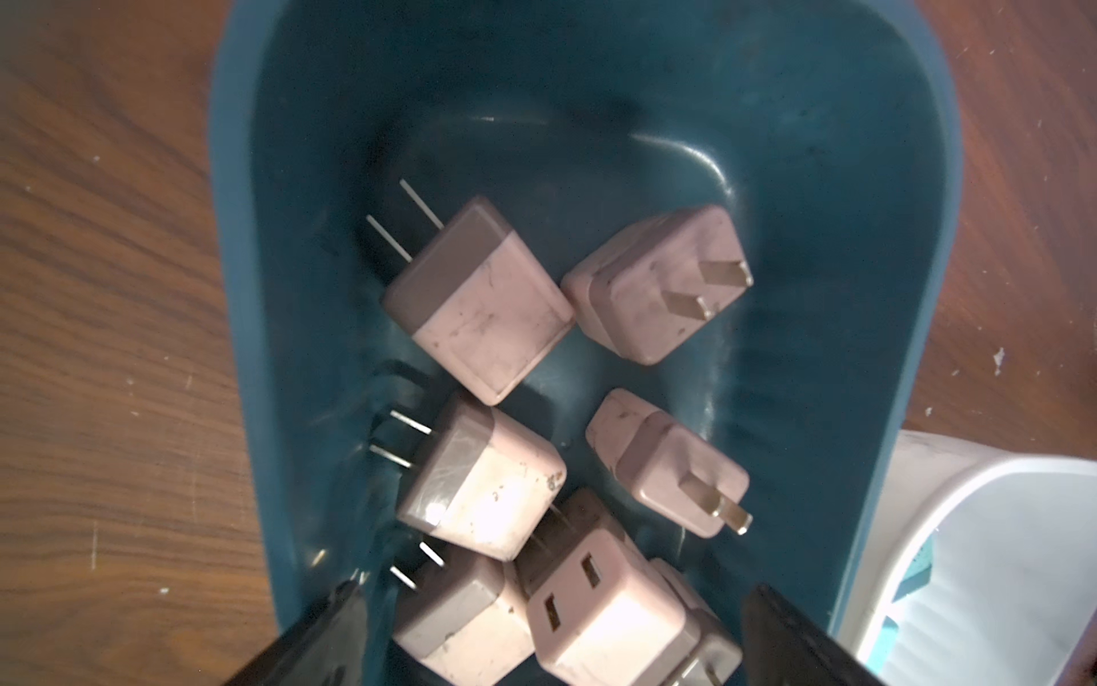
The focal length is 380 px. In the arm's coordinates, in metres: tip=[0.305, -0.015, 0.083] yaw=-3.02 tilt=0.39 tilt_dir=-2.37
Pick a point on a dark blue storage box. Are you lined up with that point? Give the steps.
Dark blue storage box: at (248, 296)
Where the gripper would land: (517, 494)
Error right in the picture ≈ -0.051 m
Error up in the picture ≈ 0.066 m
Picture right, in the arm's axes = (cos(yaw), sin(yaw)) = (cos(-3.02), sin(-3.02)) = (-0.993, -0.121)
Picture up, in the arm's axes = (-sin(yaw), cos(yaw)) = (0.121, -0.993)
Move = error right × picture right + error up × picture up = -0.051 × (-0.993, -0.121) + 0.066 × (0.121, -0.993) = (0.059, -0.059) m
New position = tip + move = (0.305, -0.015) + (0.059, -0.059) = (0.364, -0.074) m
Distance to move = √(0.059² + (-0.059)²) = 0.083 m
Lined up (within 0.02 m)? 0.083 ≥ 0.02, so no
